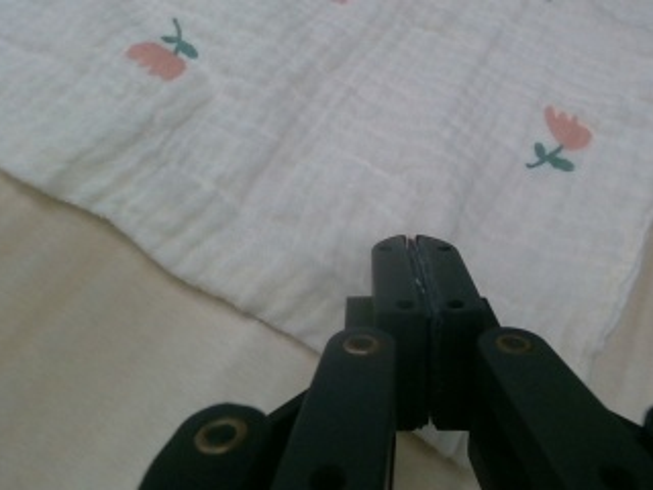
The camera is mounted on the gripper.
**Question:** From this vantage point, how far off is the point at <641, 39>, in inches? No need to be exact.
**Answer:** Its depth is about 7 in.

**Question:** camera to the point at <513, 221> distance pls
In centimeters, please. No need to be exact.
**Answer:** Close to 14 cm.

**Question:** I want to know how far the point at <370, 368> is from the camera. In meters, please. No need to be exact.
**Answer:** 0.07 m, roughly.

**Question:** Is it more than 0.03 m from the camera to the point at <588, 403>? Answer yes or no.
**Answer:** yes

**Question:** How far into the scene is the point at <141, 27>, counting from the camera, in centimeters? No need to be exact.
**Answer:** It's 17 cm away.

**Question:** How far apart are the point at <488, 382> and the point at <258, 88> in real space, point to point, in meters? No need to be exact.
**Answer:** Around 0.13 m, point to point.

